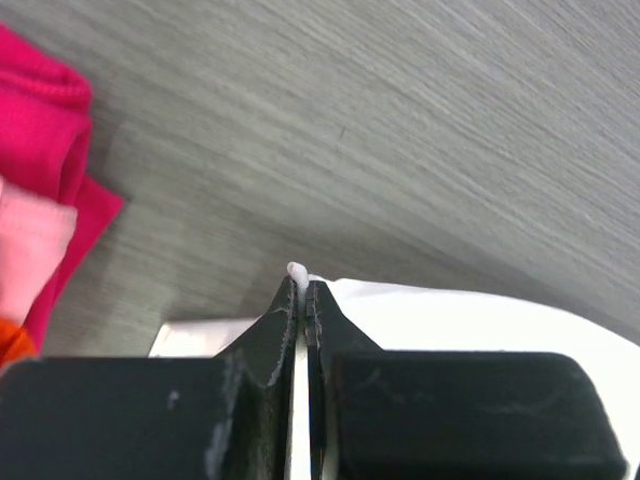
Tell me the distance between the camera and the pink t-shirt at column 17, row 248. Reply in plain English.
Roughly 13.7 cm.
Tell me the distance between the camera and the crimson t-shirt at column 23, row 107. Reply in plain English.
Roughly 14.2 cm.
Tell me the distance between the camera and the surface at column 70, row 227. Reply in plain English.
Roughly 14.7 cm.
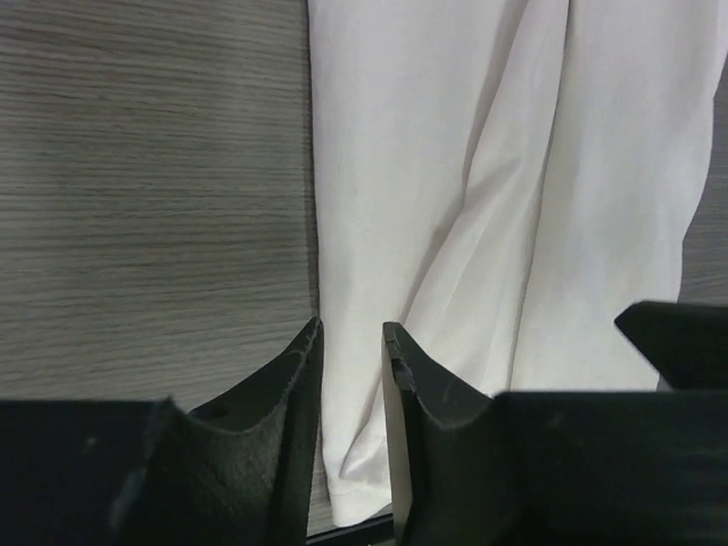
Tell me the distance between the camera and the surface at column 284, row 181. Reply in plain English.
Roughly 17.1 cm.
Tell me the distance between the camera and the surface at column 617, row 478. Reply in plain English.
Roughly 3.1 cm.
Tell me the distance between the camera and the cream cloth at column 455, row 171. Reply in plain English.
Roughly 19.9 cm.
